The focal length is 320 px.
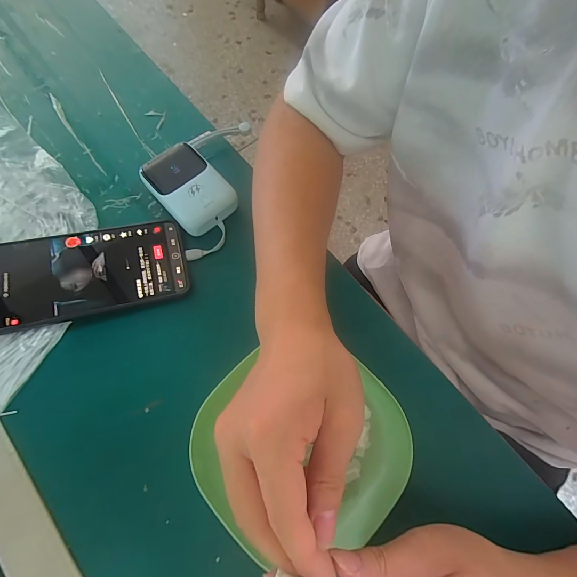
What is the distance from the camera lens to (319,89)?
24.2 cm

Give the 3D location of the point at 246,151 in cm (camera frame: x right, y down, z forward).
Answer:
(-16.9, -55.0, 125.1)

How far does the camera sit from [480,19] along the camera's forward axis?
0.160m

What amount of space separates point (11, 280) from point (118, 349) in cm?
10.0

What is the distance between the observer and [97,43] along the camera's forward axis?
379mm

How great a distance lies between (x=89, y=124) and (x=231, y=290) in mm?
251

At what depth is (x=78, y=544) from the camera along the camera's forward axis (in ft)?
0.772

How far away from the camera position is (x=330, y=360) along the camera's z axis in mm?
180

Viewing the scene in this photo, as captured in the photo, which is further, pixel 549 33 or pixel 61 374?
pixel 61 374

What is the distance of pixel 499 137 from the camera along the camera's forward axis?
18.7 cm

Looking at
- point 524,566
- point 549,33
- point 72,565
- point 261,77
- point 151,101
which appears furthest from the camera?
point 261,77

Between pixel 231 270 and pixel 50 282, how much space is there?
0.148 metres

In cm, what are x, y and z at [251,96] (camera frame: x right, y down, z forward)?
(-15.5, -81.9, 132.7)

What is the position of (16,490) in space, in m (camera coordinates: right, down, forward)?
(-0.202, 0.149, 0.239)

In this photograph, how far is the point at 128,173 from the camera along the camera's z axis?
1.060 ft

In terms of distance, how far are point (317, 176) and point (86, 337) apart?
0.787ft

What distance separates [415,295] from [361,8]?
0.255 metres

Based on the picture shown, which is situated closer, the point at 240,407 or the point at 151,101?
the point at 240,407

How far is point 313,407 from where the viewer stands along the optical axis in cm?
15.4

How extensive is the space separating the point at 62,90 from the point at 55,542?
0.434 meters

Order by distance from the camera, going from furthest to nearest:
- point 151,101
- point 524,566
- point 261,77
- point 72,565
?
point 261,77 > point 151,101 > point 72,565 > point 524,566

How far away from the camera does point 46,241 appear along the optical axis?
27.3cm

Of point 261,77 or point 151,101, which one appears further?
point 261,77
